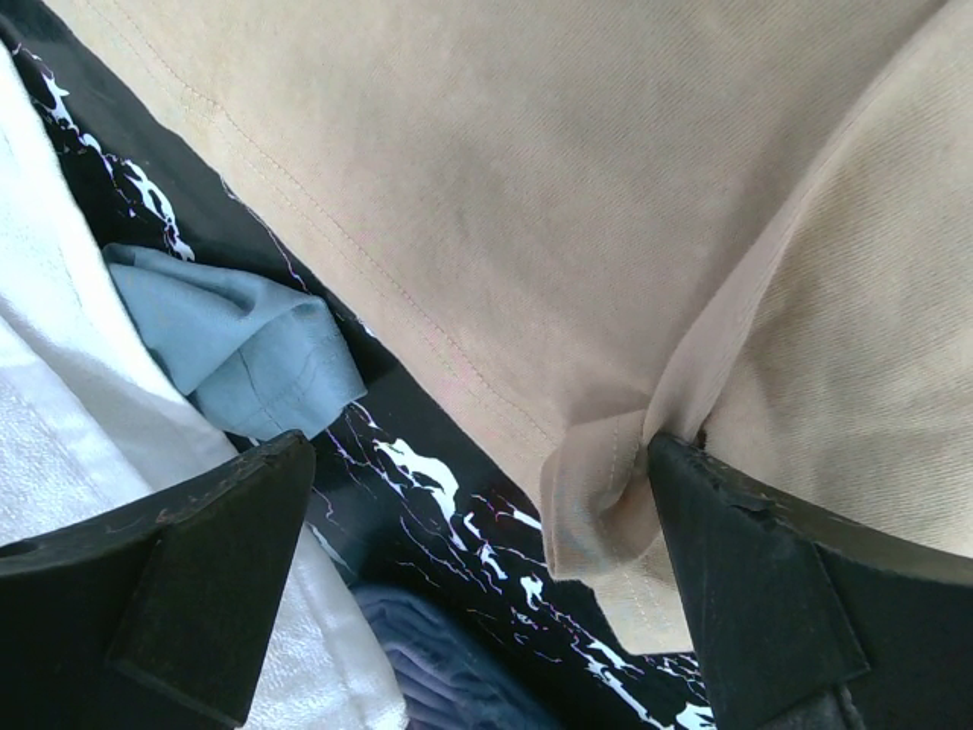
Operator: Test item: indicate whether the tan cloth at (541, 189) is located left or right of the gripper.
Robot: Right
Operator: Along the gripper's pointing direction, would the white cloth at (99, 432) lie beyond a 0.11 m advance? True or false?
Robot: False
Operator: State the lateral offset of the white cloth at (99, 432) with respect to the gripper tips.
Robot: Left by 0.152 m
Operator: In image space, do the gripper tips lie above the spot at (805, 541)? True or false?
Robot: True
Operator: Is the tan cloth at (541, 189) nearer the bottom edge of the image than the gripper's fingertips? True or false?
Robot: False
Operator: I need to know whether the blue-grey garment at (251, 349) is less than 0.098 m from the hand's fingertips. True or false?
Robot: False
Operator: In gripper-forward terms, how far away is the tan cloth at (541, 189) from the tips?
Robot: 0.031 m
